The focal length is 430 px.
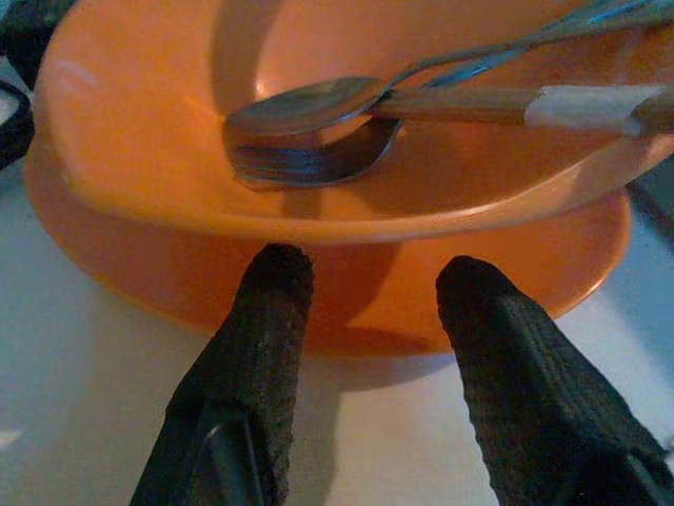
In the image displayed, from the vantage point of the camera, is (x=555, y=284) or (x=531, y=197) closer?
(x=531, y=197)

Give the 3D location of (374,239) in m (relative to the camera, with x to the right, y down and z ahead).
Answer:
(0.005, -0.003, 0.065)

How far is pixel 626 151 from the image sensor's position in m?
0.07

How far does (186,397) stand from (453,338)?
60 mm

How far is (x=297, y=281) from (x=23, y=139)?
17.6 cm

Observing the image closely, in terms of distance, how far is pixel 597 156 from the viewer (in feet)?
0.23

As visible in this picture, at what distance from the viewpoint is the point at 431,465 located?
0.352ft

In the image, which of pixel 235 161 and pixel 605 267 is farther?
pixel 235 161

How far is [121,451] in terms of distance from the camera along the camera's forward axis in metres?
0.11

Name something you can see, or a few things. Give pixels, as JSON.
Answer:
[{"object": "spoon", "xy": [317, 102]}]

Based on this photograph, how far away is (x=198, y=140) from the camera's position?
0.15m

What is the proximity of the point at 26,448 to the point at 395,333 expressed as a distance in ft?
0.34

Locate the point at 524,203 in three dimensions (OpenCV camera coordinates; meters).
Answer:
(0.029, -0.009, 0.067)

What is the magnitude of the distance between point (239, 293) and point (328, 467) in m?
0.05

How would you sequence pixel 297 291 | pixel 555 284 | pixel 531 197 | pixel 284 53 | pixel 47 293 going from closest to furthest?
pixel 531 197 → pixel 297 291 → pixel 555 284 → pixel 47 293 → pixel 284 53

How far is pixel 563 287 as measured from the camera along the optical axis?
121 millimetres

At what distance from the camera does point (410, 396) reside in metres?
0.12

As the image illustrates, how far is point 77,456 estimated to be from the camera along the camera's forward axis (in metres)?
0.11
